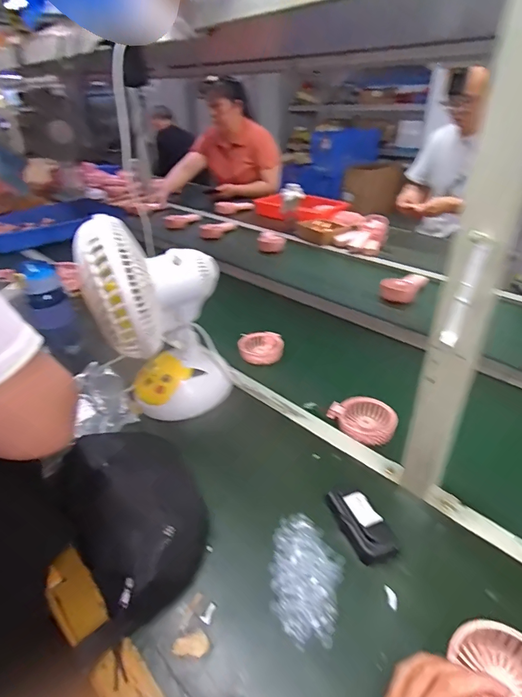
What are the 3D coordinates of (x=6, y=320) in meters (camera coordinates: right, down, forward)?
(-0.200, -0.022, 0.321)

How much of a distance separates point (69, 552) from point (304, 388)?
2.640 ft

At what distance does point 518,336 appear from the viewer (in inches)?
45.01

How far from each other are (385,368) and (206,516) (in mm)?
850

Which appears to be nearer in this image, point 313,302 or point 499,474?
point 499,474

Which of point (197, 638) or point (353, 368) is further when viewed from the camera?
point (353, 368)

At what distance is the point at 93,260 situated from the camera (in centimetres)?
53.5

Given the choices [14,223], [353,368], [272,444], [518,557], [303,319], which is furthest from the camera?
[14,223]

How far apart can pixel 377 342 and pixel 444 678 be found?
0.956 m

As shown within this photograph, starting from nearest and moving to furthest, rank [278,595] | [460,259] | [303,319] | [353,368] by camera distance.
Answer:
1. [460,259]
2. [278,595]
3. [303,319]
4. [353,368]

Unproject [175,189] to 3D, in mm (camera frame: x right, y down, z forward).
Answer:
(-430, -802, 2056)

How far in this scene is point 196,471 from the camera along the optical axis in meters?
0.559

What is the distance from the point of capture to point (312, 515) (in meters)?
0.536

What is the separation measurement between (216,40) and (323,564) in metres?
1.524

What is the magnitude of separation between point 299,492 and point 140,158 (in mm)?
2183

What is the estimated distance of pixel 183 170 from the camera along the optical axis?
6.856 feet

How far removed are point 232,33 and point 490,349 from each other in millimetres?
1269

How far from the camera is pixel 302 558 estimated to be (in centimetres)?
46.8

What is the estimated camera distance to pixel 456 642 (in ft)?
1.236

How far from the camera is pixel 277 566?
467 millimetres

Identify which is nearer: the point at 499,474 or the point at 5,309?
the point at 5,309

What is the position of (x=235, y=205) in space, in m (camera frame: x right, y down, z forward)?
(-0.116, -0.650, 1.860)

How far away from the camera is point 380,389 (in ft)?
4.083
